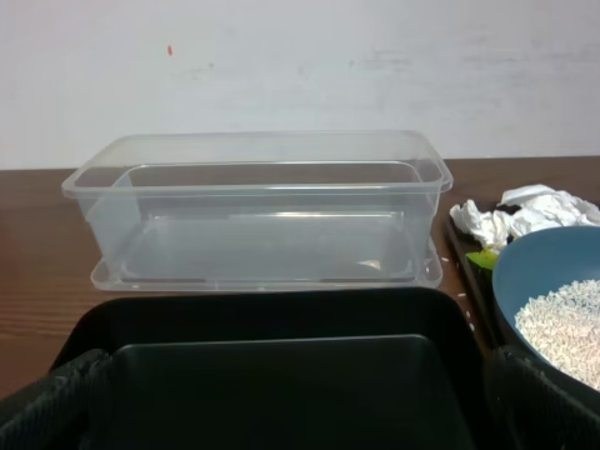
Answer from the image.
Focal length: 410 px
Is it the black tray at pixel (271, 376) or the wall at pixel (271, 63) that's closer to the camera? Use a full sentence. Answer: Weighing the black tray at pixel (271, 376) against the wall at pixel (271, 63) for camera distance, the nearer is the black tray.
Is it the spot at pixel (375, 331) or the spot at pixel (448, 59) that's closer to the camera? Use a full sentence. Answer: Weighing the spot at pixel (375, 331) against the spot at pixel (448, 59) for camera distance, the nearer is the spot at pixel (375, 331).
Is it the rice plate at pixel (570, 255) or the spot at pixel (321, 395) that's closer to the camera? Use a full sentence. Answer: Weighing the rice plate at pixel (570, 255) against the spot at pixel (321, 395) for camera distance, the nearer is the spot at pixel (321, 395).
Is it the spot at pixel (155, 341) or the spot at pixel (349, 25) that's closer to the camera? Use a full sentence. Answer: Weighing the spot at pixel (155, 341) against the spot at pixel (349, 25) for camera distance, the nearer is the spot at pixel (155, 341).
